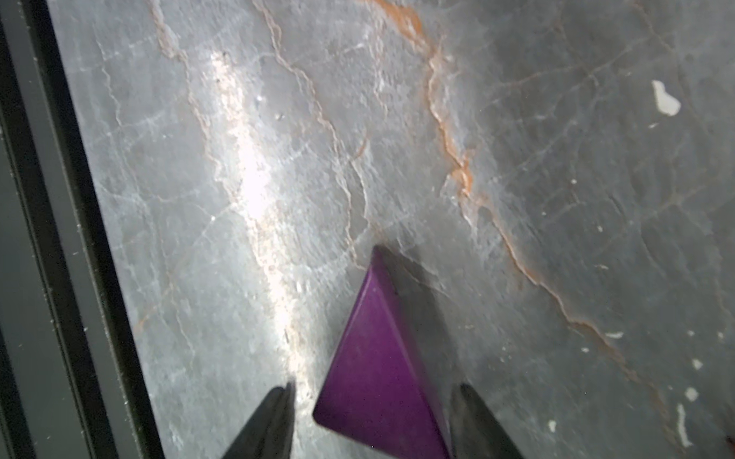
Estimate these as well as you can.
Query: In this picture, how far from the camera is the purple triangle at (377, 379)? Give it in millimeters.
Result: Somewhere near 101 mm.
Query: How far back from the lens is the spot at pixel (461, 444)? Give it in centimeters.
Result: It's about 9.3 cm away.
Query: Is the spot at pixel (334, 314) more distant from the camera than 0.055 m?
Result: yep
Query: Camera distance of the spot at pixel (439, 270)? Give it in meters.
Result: Maybe 0.120 m.
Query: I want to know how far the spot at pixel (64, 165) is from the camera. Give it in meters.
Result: Around 0.122 m.
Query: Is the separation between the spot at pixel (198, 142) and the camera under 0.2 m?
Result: yep
